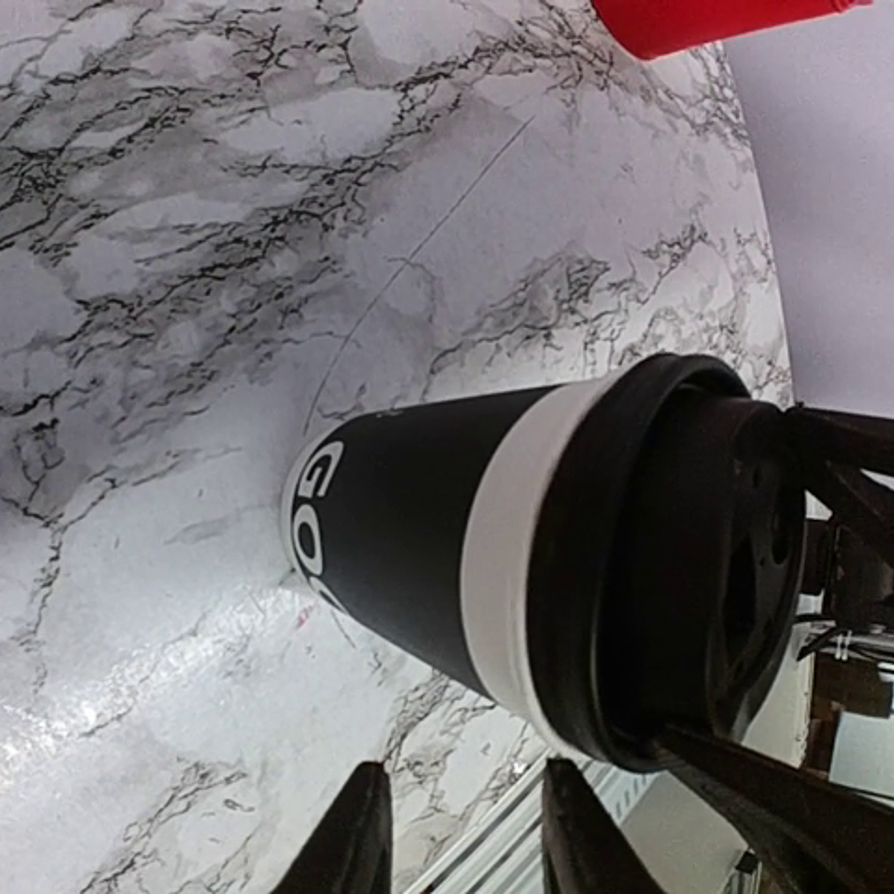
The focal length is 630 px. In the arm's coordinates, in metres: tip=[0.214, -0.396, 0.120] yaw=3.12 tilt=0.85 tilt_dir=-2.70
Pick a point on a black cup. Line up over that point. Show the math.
Black cup: at (580, 548)
Where the gripper would land: (199, 623)
Offset right in the image ≈ 0.016 m
Offset up in the image ≈ 0.039 m
Image right, in the arm's axes = (cos(yaw), sin(yaw)) = (cos(3.12), sin(3.12)) = (-1.000, 0.022)
Image up, in the arm's axes = (-sin(yaw), cos(yaw)) = (-0.022, -1.000)
Move = offset right × image right + offset up × image up = 0.016 × (-1.000, 0.022) + 0.039 × (-0.022, -1.000) = (-0.017, -0.039) m
Target = tip + move = (0.214, -0.396) + (-0.017, -0.039) = (0.197, -0.435) m
Length of the move = √((-0.017)² + (-0.039)²) = 0.043 m
Lined up before the move (within 0.02 m)? 0.043 ≥ 0.02, so no
